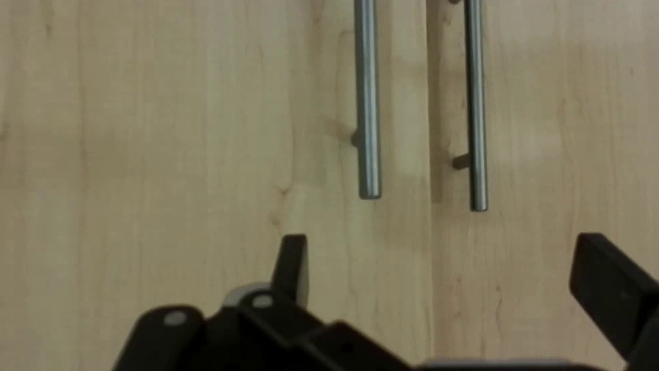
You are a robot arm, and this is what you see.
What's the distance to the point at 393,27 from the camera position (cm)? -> 35.5
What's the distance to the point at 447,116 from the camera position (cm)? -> 36.6
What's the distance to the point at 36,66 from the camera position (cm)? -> 29.4
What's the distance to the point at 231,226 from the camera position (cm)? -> 30.7
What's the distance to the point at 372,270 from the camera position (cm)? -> 32.5
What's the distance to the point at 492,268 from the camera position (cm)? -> 35.6
